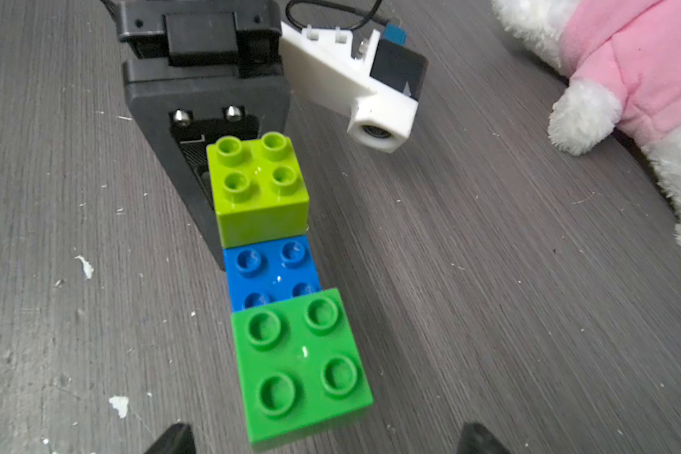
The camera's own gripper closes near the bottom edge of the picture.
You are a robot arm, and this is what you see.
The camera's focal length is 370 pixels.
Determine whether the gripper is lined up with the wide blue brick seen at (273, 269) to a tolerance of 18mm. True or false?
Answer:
false
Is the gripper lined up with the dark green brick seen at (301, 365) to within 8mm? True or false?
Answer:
false
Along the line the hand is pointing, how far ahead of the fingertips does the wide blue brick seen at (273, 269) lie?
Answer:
roughly 47mm
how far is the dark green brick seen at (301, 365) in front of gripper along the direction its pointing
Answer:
roughly 7mm
